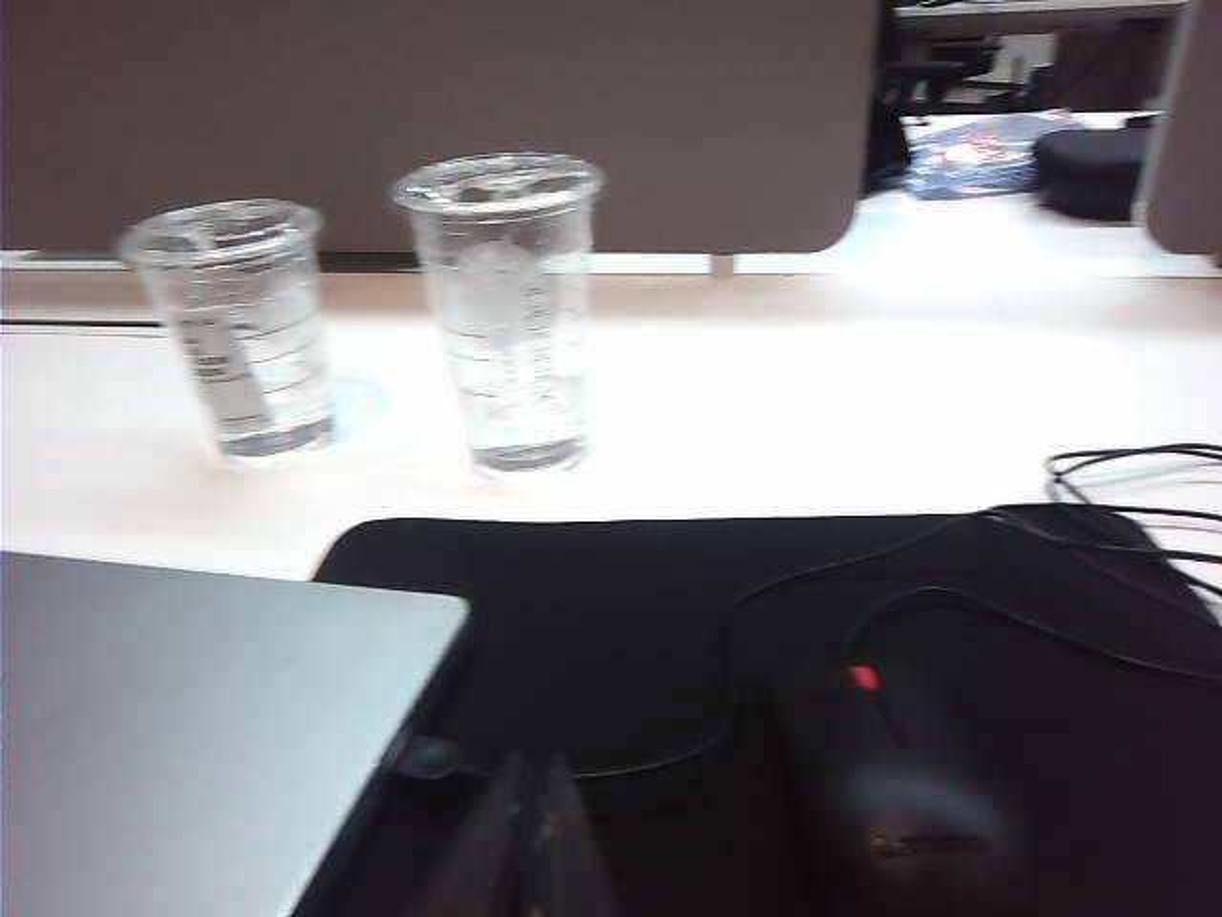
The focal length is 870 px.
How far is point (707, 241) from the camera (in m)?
0.707
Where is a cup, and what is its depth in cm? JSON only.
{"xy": [499, 220], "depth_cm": 36.7}
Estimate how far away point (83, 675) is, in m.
0.303
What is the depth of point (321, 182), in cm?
74.8
